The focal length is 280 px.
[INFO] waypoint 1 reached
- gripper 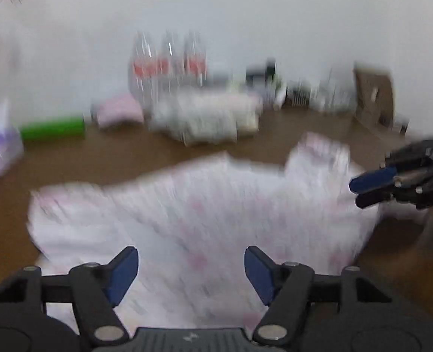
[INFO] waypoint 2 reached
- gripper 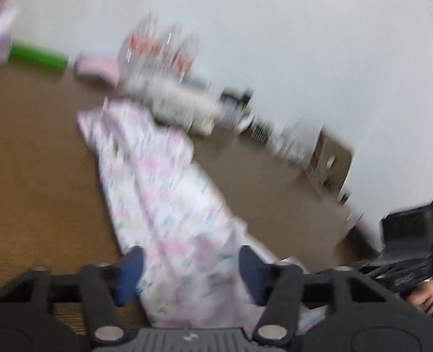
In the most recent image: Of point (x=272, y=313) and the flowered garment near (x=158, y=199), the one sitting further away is the flowered garment near (x=158, y=199).
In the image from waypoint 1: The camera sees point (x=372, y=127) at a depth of 76 centimeters.
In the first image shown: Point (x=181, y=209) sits 34 centimeters from the camera.
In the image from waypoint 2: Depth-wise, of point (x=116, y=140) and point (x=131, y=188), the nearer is point (x=131, y=188).
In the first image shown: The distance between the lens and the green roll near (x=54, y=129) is 54 centimeters.
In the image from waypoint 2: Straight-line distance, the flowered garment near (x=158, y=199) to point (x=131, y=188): 3 centimeters.
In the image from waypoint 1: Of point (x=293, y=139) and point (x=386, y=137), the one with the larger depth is point (x=386, y=137).
